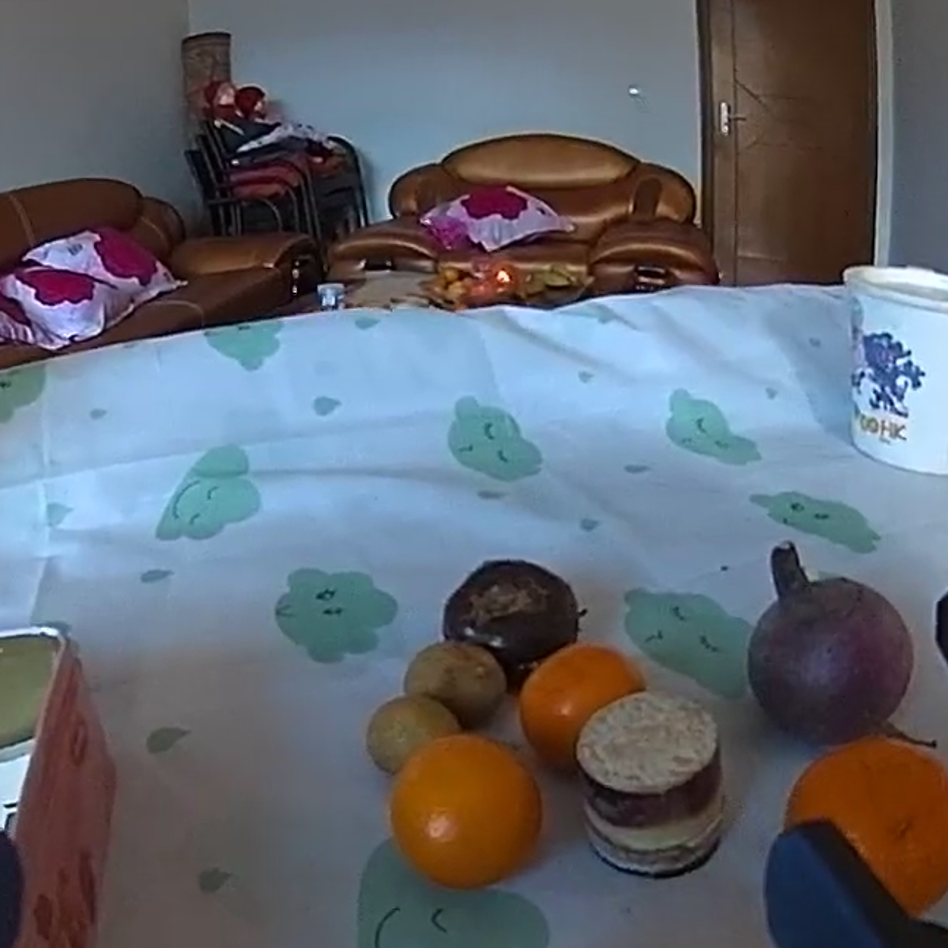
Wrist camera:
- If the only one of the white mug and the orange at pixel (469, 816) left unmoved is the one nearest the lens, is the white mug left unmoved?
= no
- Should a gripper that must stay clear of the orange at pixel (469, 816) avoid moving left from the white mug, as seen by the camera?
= yes
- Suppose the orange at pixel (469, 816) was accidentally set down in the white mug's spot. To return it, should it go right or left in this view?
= left
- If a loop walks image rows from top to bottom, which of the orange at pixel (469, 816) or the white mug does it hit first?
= the white mug
